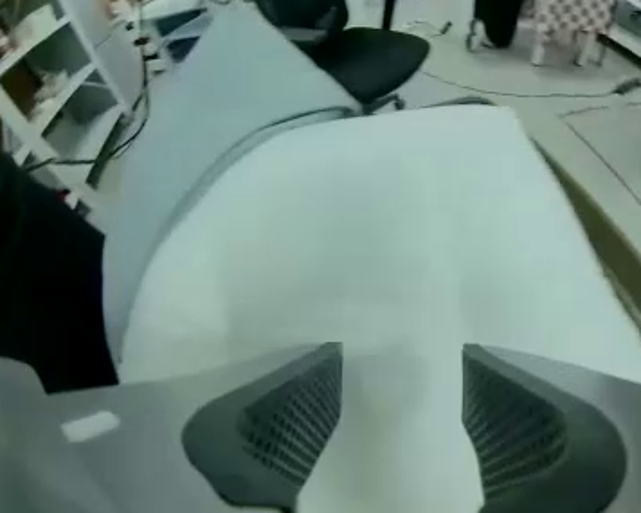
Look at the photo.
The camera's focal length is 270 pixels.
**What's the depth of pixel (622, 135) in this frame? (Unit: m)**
Depth: 0.881 m.

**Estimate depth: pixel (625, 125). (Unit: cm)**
Depth: 89.4 cm.

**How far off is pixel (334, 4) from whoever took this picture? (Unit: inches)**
Looks like 35.6 in.

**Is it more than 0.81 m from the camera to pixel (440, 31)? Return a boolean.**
true

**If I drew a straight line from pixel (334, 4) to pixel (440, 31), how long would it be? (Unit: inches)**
They're about 63.6 in apart.

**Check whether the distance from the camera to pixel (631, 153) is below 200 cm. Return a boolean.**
true

